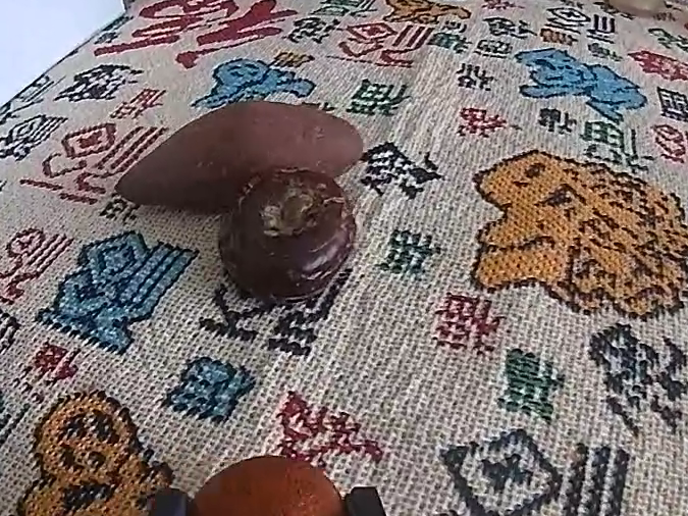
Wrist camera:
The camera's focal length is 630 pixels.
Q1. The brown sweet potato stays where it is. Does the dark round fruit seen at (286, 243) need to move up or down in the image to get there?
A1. Up.

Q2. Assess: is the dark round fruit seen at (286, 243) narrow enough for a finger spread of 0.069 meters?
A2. Yes.

